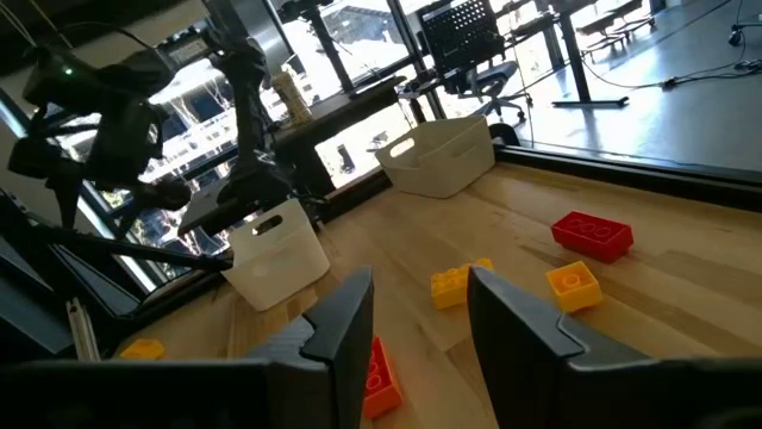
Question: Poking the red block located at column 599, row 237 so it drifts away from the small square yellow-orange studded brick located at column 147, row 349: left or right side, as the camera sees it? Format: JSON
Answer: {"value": "left"}

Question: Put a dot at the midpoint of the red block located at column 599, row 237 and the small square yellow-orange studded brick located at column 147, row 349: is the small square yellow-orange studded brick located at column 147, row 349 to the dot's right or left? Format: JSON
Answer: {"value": "left"}

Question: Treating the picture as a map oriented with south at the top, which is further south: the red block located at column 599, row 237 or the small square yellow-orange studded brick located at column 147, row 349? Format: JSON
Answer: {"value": "the red block"}

